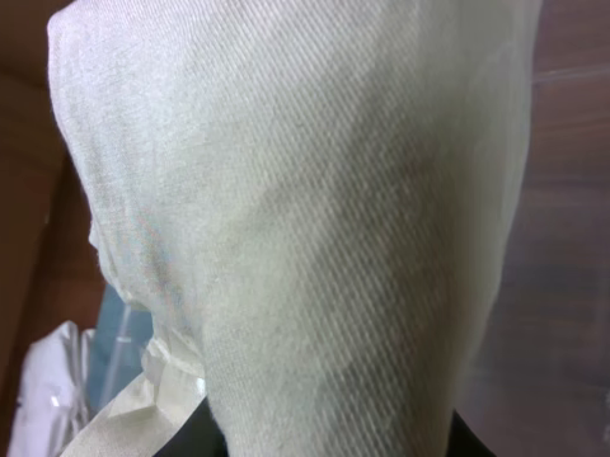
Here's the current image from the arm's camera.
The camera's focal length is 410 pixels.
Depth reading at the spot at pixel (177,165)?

Depth: 82 millimeters.

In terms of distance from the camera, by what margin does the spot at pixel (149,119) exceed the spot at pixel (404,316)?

27 millimeters more distance.

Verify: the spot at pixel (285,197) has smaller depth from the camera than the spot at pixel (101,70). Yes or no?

Yes

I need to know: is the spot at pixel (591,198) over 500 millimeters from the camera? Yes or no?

No

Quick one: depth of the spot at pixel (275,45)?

About 70 millimeters.

